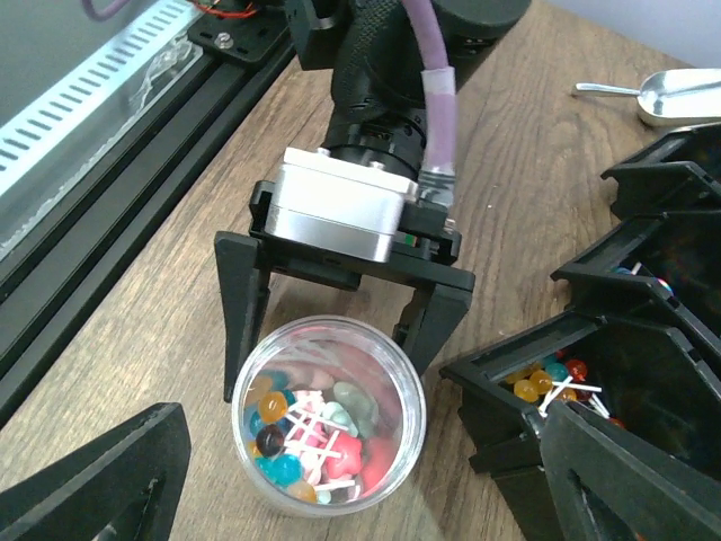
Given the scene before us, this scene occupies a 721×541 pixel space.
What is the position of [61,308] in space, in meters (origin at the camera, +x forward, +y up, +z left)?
(0.261, -0.023, 0.178)

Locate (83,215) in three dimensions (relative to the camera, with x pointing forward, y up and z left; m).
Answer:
(0.289, 0.036, 0.182)

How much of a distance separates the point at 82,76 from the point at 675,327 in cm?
45.1

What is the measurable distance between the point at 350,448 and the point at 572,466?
0.14 meters

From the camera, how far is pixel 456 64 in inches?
7.05

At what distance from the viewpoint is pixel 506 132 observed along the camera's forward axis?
16.62 inches

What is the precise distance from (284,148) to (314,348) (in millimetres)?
218

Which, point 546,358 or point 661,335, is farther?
point 546,358

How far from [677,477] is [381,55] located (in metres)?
0.18

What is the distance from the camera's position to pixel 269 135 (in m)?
0.36

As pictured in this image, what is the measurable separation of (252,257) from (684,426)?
26.3 centimetres

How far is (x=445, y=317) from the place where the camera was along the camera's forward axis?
7.96 inches

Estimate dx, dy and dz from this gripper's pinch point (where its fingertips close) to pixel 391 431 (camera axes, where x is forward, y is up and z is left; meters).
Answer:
(0.086, -0.032, -0.012)

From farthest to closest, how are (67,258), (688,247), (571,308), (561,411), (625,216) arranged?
(625,216) → (688,247) → (571,308) → (67,258) → (561,411)

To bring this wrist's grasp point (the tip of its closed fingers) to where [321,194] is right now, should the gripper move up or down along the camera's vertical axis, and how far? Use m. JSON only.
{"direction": "up", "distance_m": 0.059}

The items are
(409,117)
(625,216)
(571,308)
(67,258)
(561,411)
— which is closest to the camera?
(561,411)

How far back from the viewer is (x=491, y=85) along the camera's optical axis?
45.5 cm

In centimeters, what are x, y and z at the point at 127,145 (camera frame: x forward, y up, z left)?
(32.2, 9.2, 17.0)

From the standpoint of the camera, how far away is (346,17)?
224 mm

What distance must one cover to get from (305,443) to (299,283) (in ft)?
0.40

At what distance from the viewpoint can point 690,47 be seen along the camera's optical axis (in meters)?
0.60

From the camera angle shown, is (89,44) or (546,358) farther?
(89,44)

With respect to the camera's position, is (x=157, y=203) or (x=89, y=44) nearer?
(x=157, y=203)

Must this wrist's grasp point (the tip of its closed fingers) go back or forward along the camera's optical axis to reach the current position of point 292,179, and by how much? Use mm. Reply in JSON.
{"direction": "forward", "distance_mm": 48}

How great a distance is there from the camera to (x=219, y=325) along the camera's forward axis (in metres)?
0.27

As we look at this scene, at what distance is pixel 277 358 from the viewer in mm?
183

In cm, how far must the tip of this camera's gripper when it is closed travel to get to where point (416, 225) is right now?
10.0
